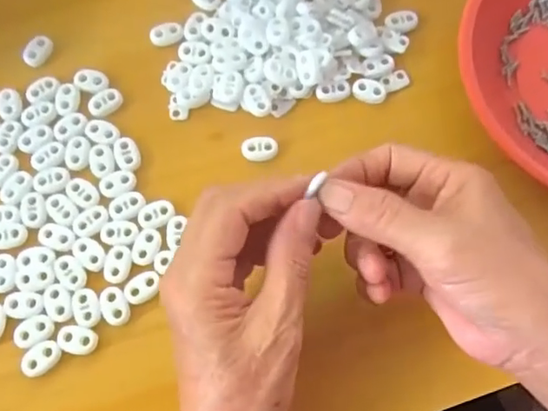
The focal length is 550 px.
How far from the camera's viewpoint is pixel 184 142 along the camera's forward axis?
36.1 cm

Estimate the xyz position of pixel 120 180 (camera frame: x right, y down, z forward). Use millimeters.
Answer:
(-95, -16, 341)

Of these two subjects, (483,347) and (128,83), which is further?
(128,83)

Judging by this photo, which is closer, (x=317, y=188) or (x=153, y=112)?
(x=317, y=188)

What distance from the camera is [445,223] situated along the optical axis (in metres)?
0.25

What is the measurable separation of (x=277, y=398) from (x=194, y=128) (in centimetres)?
18.8

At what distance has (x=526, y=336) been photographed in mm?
239

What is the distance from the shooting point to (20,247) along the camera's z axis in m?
0.33

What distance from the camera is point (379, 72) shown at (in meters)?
0.37

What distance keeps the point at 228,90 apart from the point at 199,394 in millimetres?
188

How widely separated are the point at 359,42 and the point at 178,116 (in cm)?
12.7

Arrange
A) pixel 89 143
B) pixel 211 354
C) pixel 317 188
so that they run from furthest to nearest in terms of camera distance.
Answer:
pixel 89 143 > pixel 317 188 > pixel 211 354

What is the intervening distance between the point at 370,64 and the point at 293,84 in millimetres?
54

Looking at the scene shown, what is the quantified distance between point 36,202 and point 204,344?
16.3cm

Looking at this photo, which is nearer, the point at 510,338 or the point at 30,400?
the point at 510,338

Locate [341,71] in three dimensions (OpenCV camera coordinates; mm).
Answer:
(44, -87, 361)

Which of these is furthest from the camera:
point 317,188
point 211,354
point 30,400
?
point 30,400

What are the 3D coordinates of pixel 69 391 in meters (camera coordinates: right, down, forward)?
(-0.115, 0.104, 0.311)

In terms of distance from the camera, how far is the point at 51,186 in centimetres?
33.9

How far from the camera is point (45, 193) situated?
339 mm

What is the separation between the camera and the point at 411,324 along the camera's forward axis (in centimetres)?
31.8

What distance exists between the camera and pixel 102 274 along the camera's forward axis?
1.072ft

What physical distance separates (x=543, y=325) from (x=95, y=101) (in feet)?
0.93
